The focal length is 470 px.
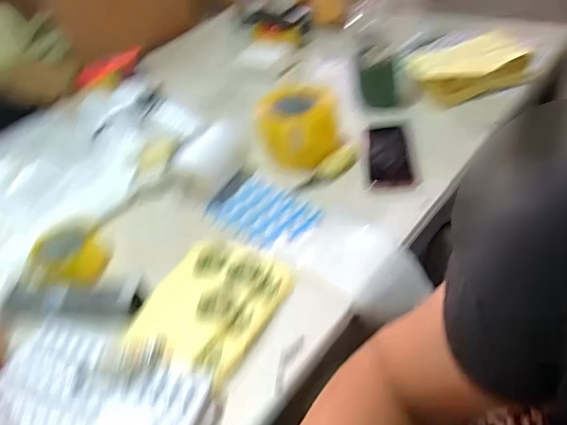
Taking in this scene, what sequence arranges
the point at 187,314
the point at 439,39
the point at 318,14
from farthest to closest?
the point at 318,14, the point at 439,39, the point at 187,314

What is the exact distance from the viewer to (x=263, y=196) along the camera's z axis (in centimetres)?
73.8

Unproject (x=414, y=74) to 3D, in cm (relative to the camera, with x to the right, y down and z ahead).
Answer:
(23.9, -25.1, 84.9)

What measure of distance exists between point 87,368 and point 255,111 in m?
0.457

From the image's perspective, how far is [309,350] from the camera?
1.758 ft

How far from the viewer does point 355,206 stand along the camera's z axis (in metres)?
0.697

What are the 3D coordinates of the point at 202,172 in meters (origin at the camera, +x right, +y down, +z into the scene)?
(-0.131, -0.065, 0.752)

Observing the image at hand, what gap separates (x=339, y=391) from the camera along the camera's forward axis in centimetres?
37.1

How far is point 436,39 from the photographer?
1026 millimetres

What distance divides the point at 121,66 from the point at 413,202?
0.845 meters

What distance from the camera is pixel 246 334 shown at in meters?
0.553

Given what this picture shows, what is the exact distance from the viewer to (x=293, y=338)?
54.3 cm

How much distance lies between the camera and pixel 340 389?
37.2cm

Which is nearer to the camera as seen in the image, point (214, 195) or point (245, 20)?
point (214, 195)

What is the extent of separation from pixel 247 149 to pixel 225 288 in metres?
0.257

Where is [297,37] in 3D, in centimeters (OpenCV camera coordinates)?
(3.2, -41.9, 110.7)

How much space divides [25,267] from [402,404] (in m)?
0.583

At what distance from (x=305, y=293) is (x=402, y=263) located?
0.137 metres

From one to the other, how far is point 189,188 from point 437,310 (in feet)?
1.596

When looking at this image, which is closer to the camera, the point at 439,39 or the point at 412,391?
the point at 412,391

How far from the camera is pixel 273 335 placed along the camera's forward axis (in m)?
0.550

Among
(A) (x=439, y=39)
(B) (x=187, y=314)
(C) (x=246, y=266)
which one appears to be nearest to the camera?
(B) (x=187, y=314)
